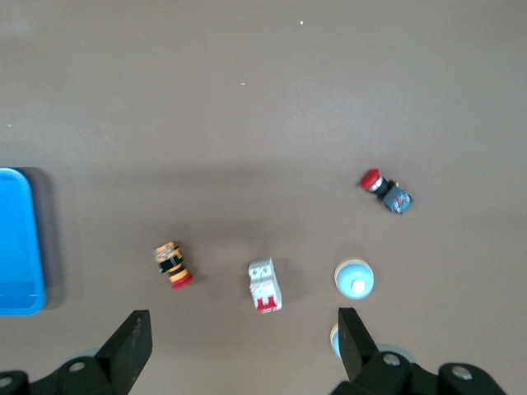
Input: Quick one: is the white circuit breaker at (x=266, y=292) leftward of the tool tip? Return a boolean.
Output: False
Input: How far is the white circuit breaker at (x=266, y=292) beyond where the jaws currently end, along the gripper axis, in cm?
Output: About 31.2cm
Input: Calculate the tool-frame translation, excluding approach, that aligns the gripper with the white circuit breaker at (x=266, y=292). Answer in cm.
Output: Right by 1.5cm, down by 12.1cm
